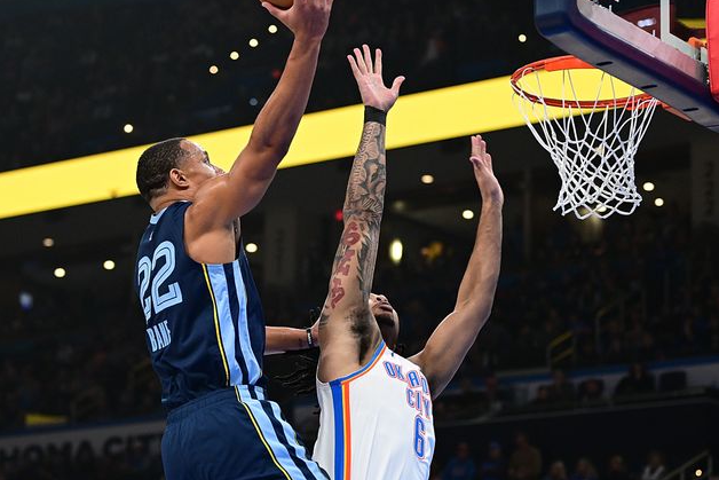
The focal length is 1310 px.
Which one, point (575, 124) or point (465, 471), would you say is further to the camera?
point (465, 471)

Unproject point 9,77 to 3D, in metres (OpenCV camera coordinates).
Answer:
(-4.62, -2.15, 17.33)

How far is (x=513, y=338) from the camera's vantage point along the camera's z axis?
17.6m

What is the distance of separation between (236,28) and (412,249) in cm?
819

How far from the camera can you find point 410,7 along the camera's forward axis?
1550cm

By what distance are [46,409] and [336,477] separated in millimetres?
17954

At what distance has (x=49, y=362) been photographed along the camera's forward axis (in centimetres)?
2208

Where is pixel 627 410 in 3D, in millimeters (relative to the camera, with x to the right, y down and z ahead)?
(3020, 1919, 14704)

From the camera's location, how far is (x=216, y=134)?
16.4 meters

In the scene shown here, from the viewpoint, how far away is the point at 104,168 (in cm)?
1819

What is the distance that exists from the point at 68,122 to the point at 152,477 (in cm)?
488

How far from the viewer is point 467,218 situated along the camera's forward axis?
909 inches

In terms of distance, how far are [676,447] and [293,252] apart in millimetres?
9311

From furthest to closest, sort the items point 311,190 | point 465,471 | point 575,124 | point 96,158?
point 311,190, point 96,158, point 465,471, point 575,124

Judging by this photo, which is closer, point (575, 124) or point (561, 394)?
point (575, 124)

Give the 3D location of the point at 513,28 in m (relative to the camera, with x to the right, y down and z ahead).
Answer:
(1.75, -2.40, 14.78)

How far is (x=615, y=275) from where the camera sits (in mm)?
17596

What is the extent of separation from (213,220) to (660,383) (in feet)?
41.2

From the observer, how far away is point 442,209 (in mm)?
23020

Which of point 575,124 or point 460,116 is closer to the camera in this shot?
point 575,124

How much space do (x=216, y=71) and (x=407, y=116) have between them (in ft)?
8.14

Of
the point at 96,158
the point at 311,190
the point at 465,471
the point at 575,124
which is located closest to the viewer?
the point at 575,124

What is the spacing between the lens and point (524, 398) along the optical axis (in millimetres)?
16581
